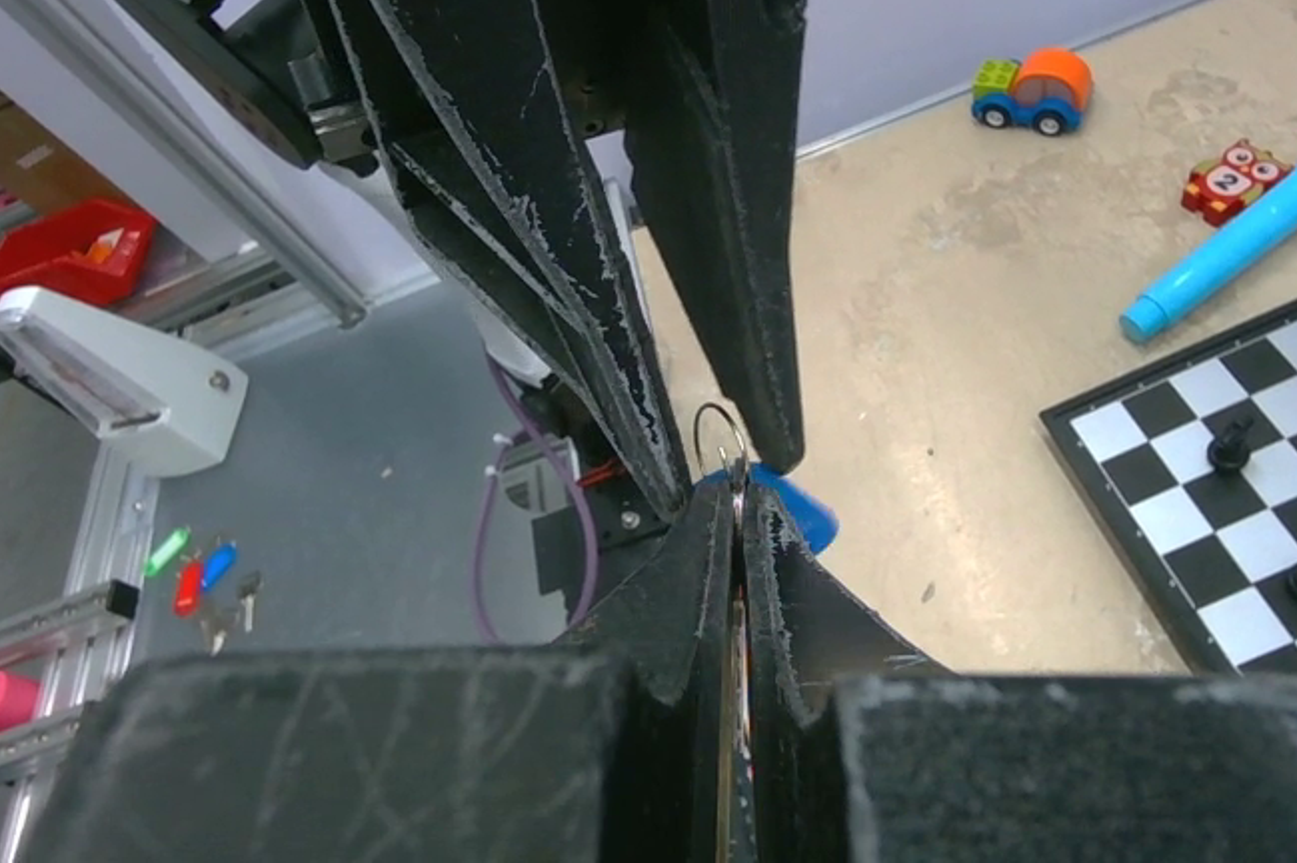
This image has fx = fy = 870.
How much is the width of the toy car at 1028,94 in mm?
61

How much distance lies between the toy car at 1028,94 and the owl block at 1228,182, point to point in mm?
180

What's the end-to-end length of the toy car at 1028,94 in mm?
96

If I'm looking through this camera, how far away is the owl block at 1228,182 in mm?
653

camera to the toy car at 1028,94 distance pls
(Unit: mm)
741

